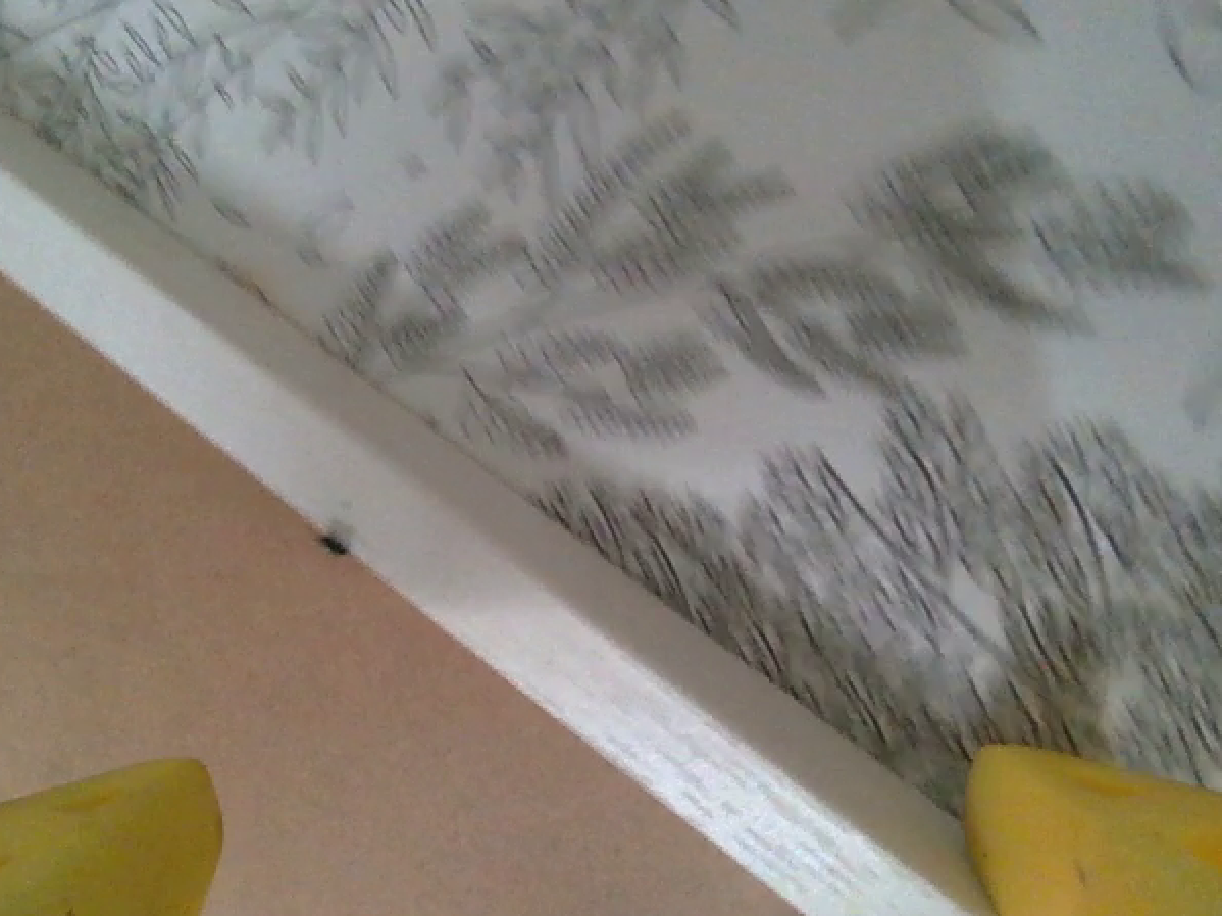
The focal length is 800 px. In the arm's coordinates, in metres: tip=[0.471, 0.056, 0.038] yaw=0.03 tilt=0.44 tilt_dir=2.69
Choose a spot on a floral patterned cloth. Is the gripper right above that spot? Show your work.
Floral patterned cloth: at (821, 300)
Spot straight below the gripper: (622, 742)
Offset right in the image ≈ 0.021 m
Offset up in the image ≈ 0.055 m
Image right, in the arm's axes = (cos(yaw), sin(yaw)) = (cos(0.03), sin(0.03)) = (1.000, 0.030)
Image up, in the arm's axes = (-sin(yaw), cos(yaw)) = (-0.030, 1.000)
Move = offset right × image right + offset up × image up = 0.021 × (1.000, 0.030) + 0.055 × (-0.030, 1.000) = (0.019, 0.056) m
Goal = tip + move = (0.471, 0.056) + (0.019, 0.056) = (0.490, 0.112) m
Distance to move = √(0.019² + 0.056²) = 0.059 m
Lined up (within 0.02 m)? 0.059 ≥ 0.02, so no
